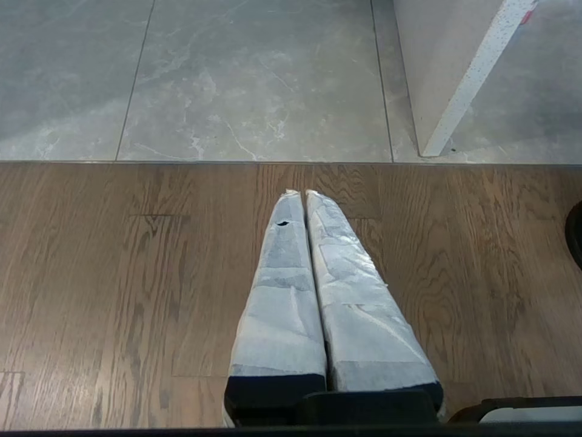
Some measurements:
Need depth of the wooden floor @ (61, 272) from the camera. Answer in m. Leave out the unit.
0.730
Please report the distance between the lens and point (290, 117). Answer in m. Leave out the unit.
0.920
I'm trying to figure out if point (148, 37) or point (235, 304) is closer to the camera. Which?
point (235, 304)
Find the real distance, not the image one, between the wooden floor @ (61, 272) and point (133, 23). Answer in m. Leave out the unit.
0.708
depth of point (514, 279)
Answer in m. Leave out the unit.
0.762
Estimate how far from the lens point (84, 361) is. Answer in m. Leave out the unit.
0.661
Quick one: depth of point (133, 23) (m)? Leave out the unit.
1.052
what depth is point (466, 357) at
Answer in m. Leave out the unit.
0.694
